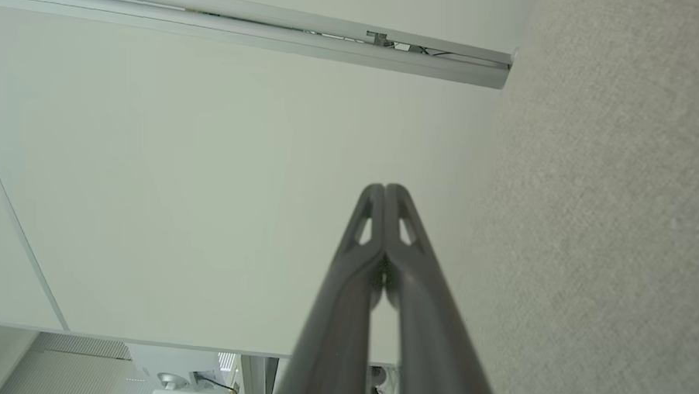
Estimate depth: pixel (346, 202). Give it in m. around 0.865m
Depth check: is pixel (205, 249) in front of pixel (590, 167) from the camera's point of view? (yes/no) no
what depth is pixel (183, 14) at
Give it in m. around 0.649m
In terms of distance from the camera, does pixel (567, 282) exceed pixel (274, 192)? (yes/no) no
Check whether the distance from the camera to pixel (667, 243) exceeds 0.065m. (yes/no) yes
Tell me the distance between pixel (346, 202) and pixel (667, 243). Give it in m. around 0.728m
